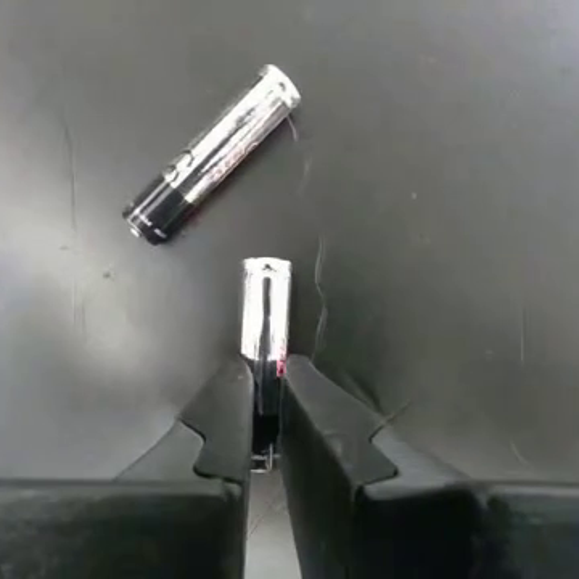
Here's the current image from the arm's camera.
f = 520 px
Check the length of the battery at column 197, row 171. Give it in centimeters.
4.3
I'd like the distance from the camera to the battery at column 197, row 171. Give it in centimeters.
10.4
